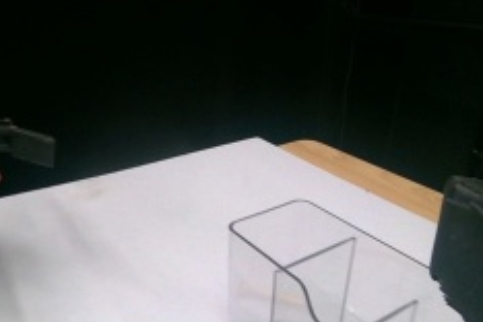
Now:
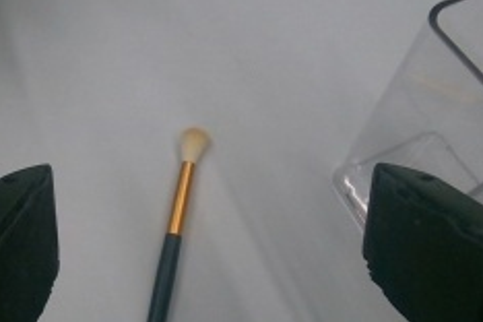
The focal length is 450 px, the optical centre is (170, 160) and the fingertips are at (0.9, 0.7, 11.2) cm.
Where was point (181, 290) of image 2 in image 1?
out of view
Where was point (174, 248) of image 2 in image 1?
out of view
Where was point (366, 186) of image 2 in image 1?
out of view
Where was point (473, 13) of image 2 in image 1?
[256, 229]
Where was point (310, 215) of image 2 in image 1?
out of view
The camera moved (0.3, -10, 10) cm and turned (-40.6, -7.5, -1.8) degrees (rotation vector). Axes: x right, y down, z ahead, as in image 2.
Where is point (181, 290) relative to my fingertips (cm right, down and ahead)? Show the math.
Match in image 1: out of view, so can't triangulate
Depth ≈ 19.0 cm
Right of the camera = (x - centre x) * depth / focal length = (181 - 170) * 19.0 / 450 = 0.5 cm
Down from the camera = (y - centre y) * depth / focal length = (290 - 160) * 19.0 / 450 = 5.5 cm
From the fingertips = (right, down, depth) - fingertips = (0.5, 5.5, 19.0) - (0.9, 0.7, 11.2) = (-0.4, 4.8, 7.8) cm
Between the fingers? no
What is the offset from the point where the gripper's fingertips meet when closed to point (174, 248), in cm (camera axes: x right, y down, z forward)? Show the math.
Match in image 1: out of view, so can't triangulate
Depth ≈ 19.2 cm
Right of the camera = (x - centre x) * depth / focal length = (174 - 170) * 19.2 / 450 = 0.2 cm
Down from the camera = (y - centre y) * depth / focal length = (248 - 160) * 19.2 / 450 = 3.8 cm
From the fingertips = (right, down, depth) - fingertips = (0.2, 3.8, 19.2) - (0.9, 0.7, 11.2) = (-0.7, 3.1, 8.0) cm
Between the fingers? no
